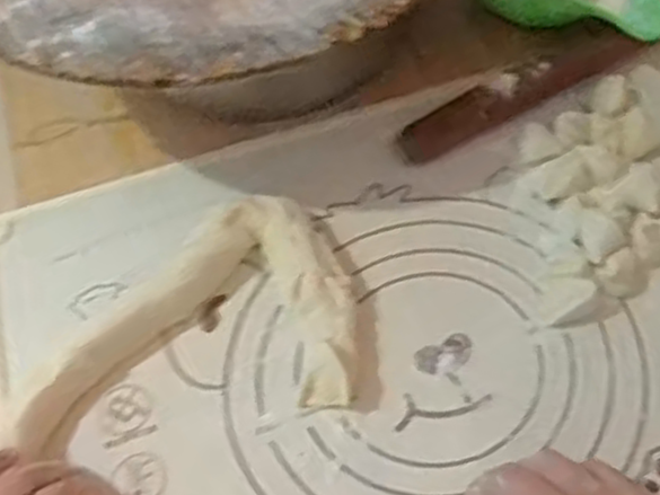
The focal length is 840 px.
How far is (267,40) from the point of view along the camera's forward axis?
44.4cm

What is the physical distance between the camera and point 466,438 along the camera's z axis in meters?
0.440

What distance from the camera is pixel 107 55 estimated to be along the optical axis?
452 mm

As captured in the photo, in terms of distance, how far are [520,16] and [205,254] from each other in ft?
0.877

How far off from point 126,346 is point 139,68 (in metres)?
0.154

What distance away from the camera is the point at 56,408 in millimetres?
464

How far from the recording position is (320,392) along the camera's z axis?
454mm

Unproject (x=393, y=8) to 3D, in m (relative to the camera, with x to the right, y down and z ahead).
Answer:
(0.034, -0.126, 0.448)

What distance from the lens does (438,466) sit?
433mm

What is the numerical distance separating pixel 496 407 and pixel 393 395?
0.189 ft

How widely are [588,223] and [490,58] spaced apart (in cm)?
15.6

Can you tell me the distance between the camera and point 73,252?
549mm

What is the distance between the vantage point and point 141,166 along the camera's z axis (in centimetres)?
58.1

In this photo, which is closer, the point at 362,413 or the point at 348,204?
the point at 362,413

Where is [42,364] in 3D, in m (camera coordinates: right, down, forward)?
(-0.158, 0.066, 0.482)

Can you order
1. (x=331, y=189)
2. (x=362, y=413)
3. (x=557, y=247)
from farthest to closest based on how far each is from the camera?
(x=331, y=189), (x=557, y=247), (x=362, y=413)

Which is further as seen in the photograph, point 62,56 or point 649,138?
point 649,138

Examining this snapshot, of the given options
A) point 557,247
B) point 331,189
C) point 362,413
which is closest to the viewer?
point 362,413

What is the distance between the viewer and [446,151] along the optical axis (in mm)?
556

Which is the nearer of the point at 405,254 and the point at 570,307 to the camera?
the point at 570,307

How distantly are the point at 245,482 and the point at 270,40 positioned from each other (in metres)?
0.231

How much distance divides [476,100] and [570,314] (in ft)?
0.529

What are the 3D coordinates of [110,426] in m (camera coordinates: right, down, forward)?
(-0.120, 0.099, 0.471)
